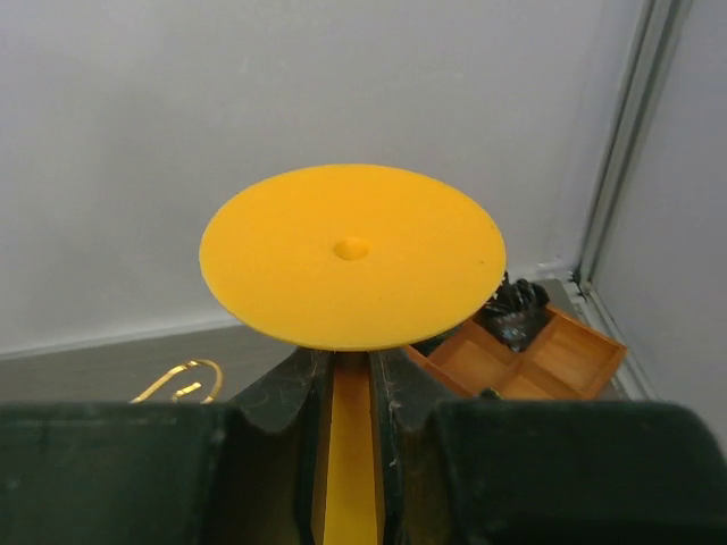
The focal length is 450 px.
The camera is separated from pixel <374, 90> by 0.500 metres.
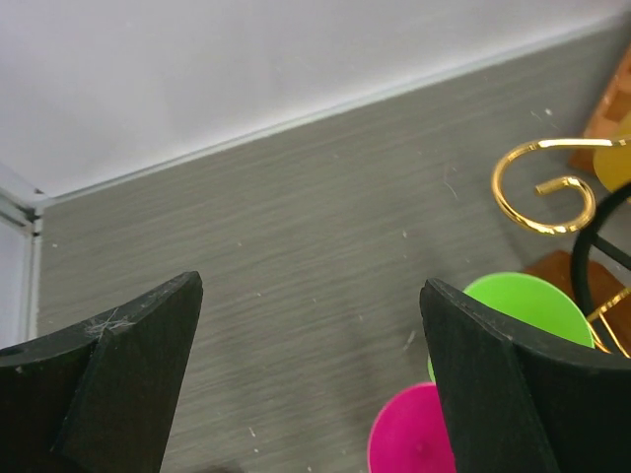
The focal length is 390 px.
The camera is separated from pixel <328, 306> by 0.431 metres.
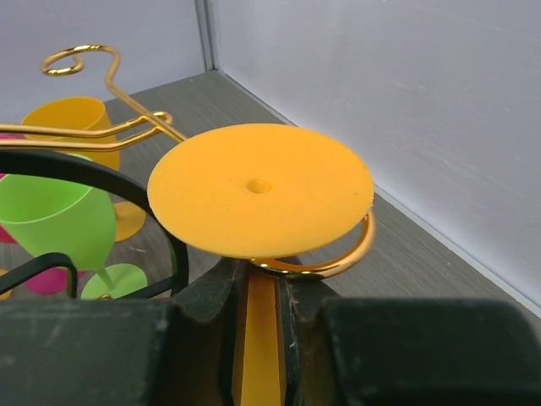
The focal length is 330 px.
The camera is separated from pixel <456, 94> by 0.360 metres.
